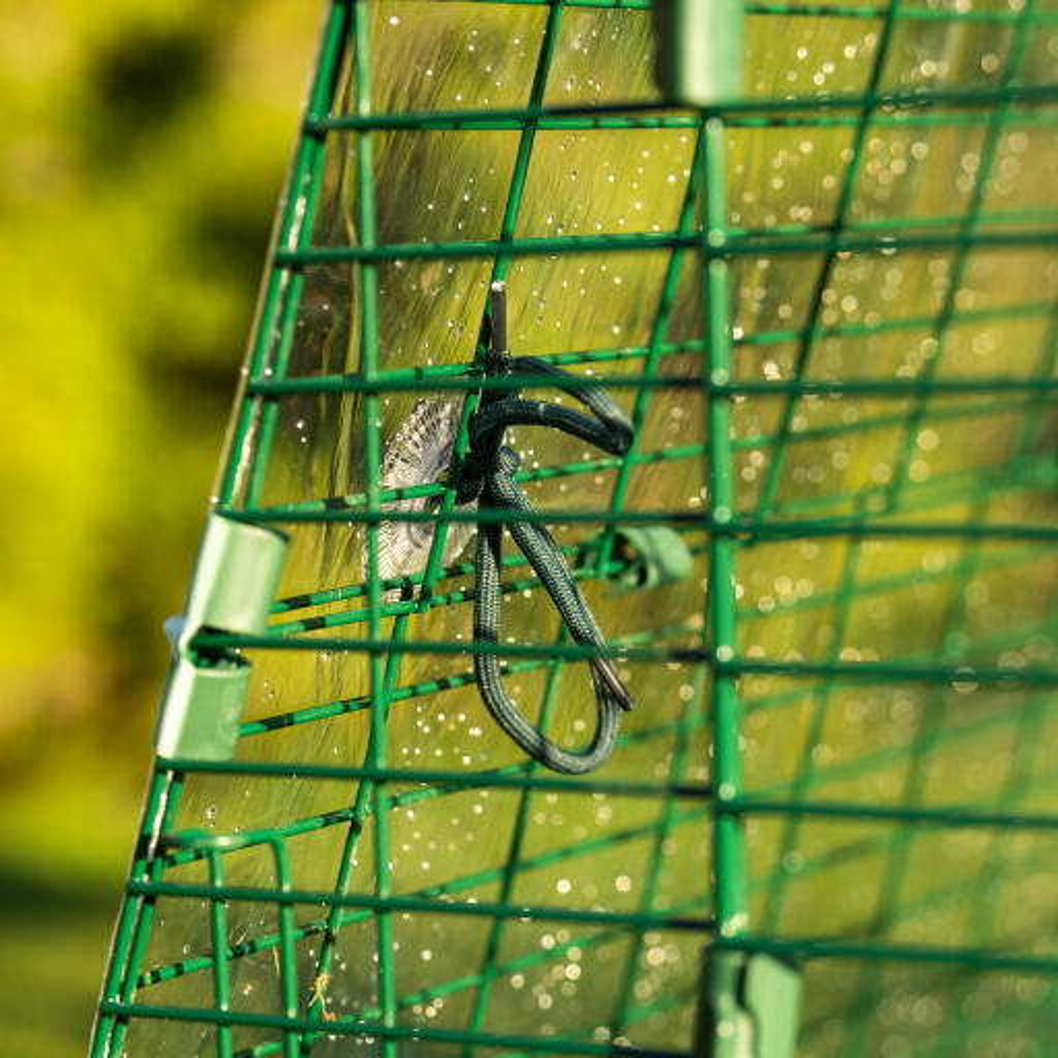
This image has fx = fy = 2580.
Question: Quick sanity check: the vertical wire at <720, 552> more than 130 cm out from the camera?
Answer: no

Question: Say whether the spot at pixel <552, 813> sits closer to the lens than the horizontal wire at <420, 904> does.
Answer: no

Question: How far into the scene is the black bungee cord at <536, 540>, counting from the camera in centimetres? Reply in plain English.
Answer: 59.6 cm from the camera.

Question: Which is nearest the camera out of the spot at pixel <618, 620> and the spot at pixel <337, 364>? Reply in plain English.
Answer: The spot at pixel <337, 364> is closer.

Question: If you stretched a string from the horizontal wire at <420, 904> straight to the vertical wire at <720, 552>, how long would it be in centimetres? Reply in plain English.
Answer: I'd say 9.5 cm.

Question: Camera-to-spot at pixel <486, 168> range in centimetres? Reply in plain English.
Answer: 61.4 cm.

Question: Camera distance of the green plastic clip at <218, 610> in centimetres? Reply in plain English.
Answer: I'd say 54.5 cm.

